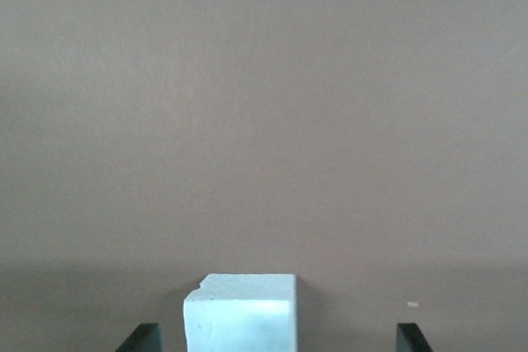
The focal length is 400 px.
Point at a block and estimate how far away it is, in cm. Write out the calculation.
Pixel: (240, 316)
Edge pixels: (187, 342), (296, 342)
Size in the image = 296 - 187 = 109 px
Physical size ≈ 6.1 cm
Depth = focal length · physical size / size in the image = 400 · 6.1 / 109 = 22.4 cm
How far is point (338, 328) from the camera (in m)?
0.279
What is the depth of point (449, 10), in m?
0.268
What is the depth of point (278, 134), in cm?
27.3
